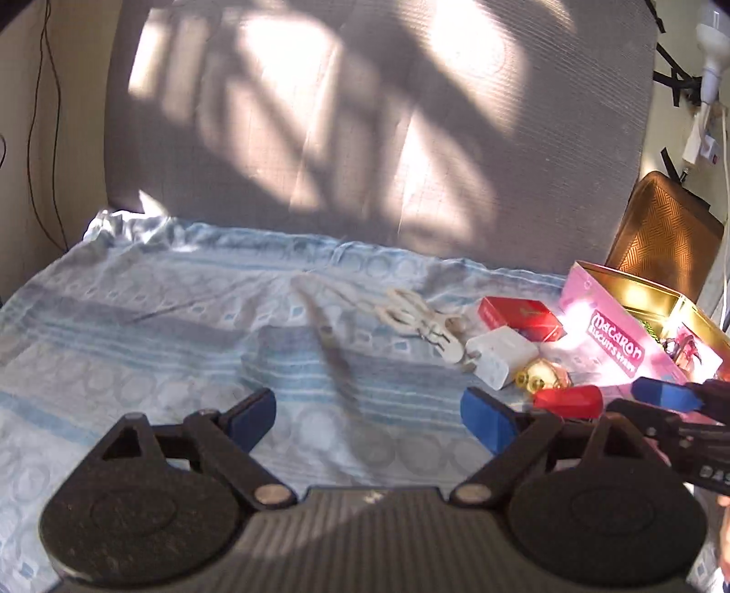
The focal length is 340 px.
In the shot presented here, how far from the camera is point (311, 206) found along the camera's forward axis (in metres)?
0.410

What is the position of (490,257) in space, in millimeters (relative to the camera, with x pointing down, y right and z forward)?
(-78, 166, 456)

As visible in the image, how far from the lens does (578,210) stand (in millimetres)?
416

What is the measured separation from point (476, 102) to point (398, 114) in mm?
98

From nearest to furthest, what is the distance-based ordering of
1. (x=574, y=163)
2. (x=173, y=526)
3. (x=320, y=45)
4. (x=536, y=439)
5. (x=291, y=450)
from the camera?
(x=173, y=526) < (x=536, y=439) < (x=291, y=450) < (x=320, y=45) < (x=574, y=163)

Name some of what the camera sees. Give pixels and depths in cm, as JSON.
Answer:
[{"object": "pink tin", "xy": [607, 338], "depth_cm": 32.6}, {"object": "white block-shaped adapter", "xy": [502, 354], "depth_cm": 26.5}, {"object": "pale blue patterned cloth", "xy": [151, 319], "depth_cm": 25.4}]

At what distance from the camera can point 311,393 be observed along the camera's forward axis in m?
0.221

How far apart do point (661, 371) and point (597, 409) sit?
11.5 cm

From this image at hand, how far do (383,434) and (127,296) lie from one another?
0.274 m

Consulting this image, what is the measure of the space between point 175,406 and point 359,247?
0.296 metres

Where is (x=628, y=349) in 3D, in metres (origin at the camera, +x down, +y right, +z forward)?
(0.039, 0.274, 0.286)

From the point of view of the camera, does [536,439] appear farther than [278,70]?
No

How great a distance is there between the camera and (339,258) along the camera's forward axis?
413mm

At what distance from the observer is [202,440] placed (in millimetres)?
75

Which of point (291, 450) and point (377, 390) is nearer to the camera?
point (291, 450)

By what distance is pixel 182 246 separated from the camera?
389mm

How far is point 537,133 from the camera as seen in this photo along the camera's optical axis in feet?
1.169

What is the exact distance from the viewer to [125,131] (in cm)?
31.2
